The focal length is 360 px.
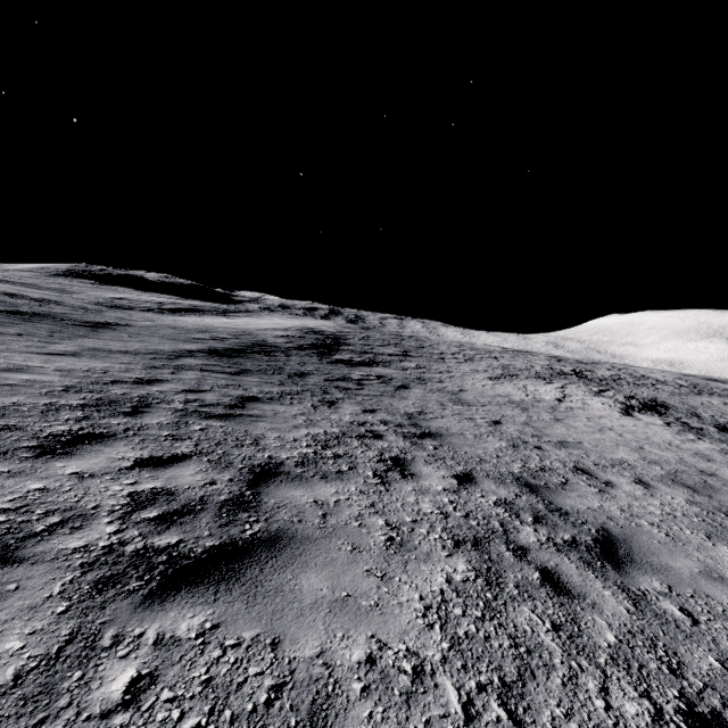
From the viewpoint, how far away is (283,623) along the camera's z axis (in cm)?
217

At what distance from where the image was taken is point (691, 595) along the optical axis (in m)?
3.45

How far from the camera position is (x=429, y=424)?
9.14 m

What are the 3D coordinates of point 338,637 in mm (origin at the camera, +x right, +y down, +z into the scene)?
(-151, 1613, 2146)

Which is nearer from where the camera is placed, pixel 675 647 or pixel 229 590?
pixel 229 590

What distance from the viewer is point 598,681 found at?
2.21 m

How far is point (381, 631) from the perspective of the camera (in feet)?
7.40

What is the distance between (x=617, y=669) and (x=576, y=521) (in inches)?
103

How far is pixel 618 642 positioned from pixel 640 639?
0.23 m

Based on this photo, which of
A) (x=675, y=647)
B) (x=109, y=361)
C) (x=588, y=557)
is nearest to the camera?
(x=675, y=647)

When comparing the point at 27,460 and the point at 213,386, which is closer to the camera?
the point at 27,460

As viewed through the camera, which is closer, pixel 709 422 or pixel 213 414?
pixel 213 414

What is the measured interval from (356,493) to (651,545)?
365cm

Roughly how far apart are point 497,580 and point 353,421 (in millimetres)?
5172

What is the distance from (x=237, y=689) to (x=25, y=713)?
814mm

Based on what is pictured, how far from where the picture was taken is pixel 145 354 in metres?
11.3

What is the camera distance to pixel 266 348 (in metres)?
17.9

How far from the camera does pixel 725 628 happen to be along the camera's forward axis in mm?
3027

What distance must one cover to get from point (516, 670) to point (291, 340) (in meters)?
20.4

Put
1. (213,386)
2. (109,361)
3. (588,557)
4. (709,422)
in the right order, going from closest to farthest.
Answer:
(588,557)
(213,386)
(109,361)
(709,422)

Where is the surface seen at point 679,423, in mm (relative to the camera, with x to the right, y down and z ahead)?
(13821, 2615, 15938)

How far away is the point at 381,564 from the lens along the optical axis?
2959mm

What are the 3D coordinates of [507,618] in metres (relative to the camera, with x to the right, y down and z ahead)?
(1.03, 1.83, 2.61)
